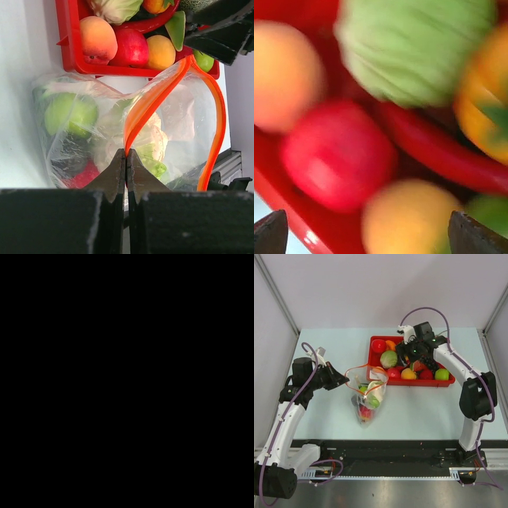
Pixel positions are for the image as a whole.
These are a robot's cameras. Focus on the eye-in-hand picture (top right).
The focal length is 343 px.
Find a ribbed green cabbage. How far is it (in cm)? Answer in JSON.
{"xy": [414, 32], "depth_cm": 18.6}
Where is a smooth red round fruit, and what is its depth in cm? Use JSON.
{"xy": [338, 155], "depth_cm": 21.9}
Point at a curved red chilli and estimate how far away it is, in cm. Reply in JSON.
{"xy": [472, 163], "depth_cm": 21.2}
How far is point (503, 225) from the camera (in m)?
0.188
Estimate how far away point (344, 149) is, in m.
0.219
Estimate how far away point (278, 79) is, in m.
0.222
